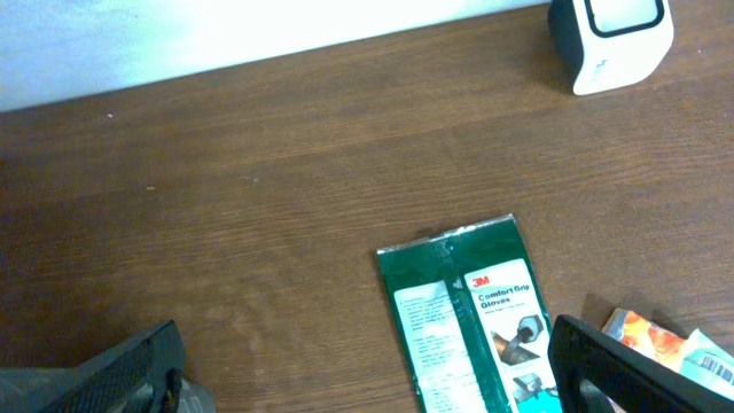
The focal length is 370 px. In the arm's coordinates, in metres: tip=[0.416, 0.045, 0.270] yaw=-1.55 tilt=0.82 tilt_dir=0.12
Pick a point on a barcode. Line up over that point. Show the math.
Barcode: at (709, 363)
Going straight down, the gripper lands at: (398, 343)
Offset right in the image ≈ 0.256 m
Offset up in the image ≈ -0.015 m
Image right, in the arm's axes = (cos(yaw), sin(yaw)) = (cos(-1.55), sin(-1.55)) = (0.021, -1.000)
Image up, in the arm's axes = (-sin(yaw), cos(yaw)) = (1.000, 0.021)
Move = offset right × image right + offset up × image up = 0.256 × (0.021, -1.000) + (-0.015) × (1.000, 0.021) = (-0.010, -0.256) m
New position = tip + move = (0.416, 0.045) + (-0.010, -0.256) = (0.406, -0.211) m
Distance to move = √((-0.010)² + (-0.256)²) = 0.256 m
Lined up before moving (within 0.02 m)? 0.256 ≥ 0.02, so no
